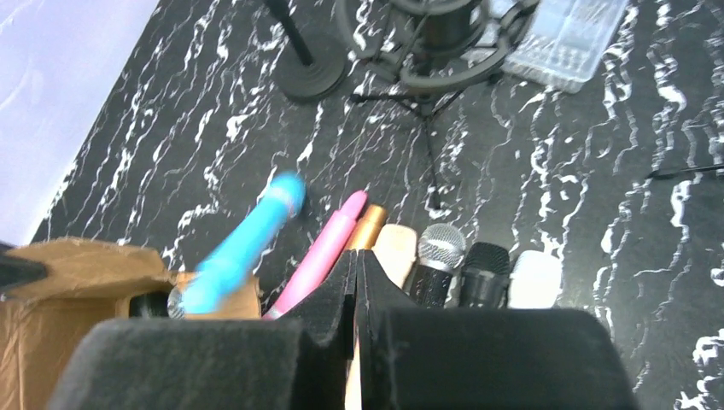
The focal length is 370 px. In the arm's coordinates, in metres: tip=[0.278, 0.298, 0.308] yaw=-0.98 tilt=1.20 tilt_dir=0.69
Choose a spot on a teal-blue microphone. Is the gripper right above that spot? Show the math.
Teal-blue microphone: at (242, 243)
Spot straight below the gripper: (415, 300)
Offset right in the picture ≈ -0.142 m
Offset up in the picture ≈ 0.046 m
Picture right, in the arm's axes = (cos(yaw), sin(yaw)) = (cos(-0.98), sin(-0.98)) = (0.557, -0.830)
Picture up, in the arm's axes = (-sin(yaw), cos(yaw)) = (0.830, 0.557)
Move = offset right × picture right + offset up × picture up = -0.142 × (0.557, -0.830) + 0.046 × (0.830, 0.557) = (-0.041, 0.143) m
Target = tip + move = (0.278, 0.298) + (-0.041, 0.143) = (0.237, 0.441) m
Distance to move = √((-0.041)² + 0.143²) = 0.149 m
Lined up (within 0.02 m)? 0.149 ≥ 0.02, so no
